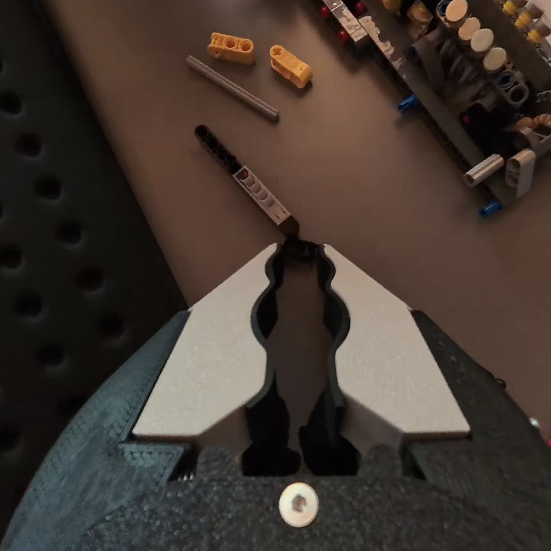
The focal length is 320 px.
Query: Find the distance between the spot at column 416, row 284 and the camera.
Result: 14.6 cm
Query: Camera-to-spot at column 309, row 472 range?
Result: 13.8 cm
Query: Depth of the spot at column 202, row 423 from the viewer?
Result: 6.6 cm
